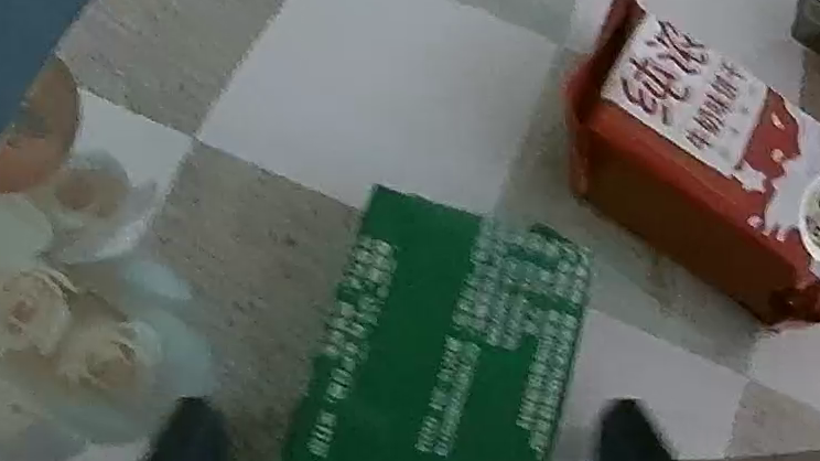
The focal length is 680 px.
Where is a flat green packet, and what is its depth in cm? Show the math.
Pixel: (439, 416)
Opposite edges: (299, 398), (551, 459)
Apparent size = √((551 - 299)² + (459 - 398)²) = 259 px
Real size ≈ 4.1 cm
Distance = focal length × real size / apparent size = 680 × 4.1 / 259 = 10.8 cm
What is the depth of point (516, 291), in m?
0.110
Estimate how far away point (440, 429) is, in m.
0.103
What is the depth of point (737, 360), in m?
0.134
